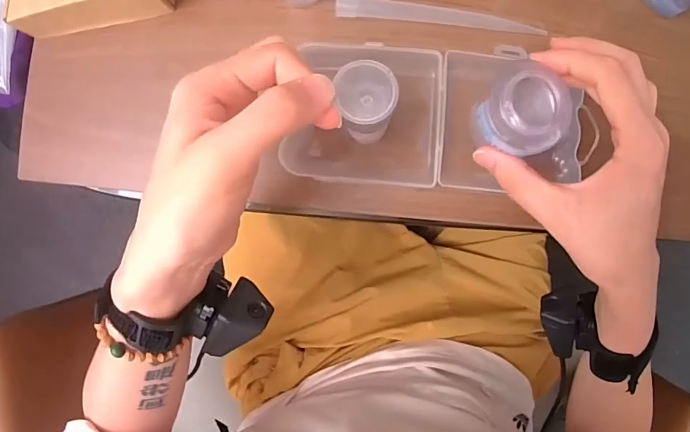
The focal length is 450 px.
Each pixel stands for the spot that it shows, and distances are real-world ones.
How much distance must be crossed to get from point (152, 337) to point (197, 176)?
122 millimetres

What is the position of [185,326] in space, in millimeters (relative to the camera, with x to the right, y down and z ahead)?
(-97, 70, 261)

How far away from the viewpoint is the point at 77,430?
0.997 ft

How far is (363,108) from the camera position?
0.222 metres

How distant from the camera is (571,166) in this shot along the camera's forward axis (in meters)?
0.301

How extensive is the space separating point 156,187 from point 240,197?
4.3 centimetres

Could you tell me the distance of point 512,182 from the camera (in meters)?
0.239

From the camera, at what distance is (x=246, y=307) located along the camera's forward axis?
0.860ft

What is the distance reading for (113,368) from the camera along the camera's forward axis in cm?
28.6

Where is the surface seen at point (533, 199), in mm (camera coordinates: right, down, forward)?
(105, -8, 234)

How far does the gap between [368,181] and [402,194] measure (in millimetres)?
26

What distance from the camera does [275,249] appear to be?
46.9 cm

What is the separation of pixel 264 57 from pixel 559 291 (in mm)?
262

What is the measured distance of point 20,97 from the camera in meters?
0.324

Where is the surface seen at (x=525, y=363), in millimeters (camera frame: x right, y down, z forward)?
(221, 177, 492)

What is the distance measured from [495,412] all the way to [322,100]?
40.2cm

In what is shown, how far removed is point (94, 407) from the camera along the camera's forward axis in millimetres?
303

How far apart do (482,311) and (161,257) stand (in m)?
0.393
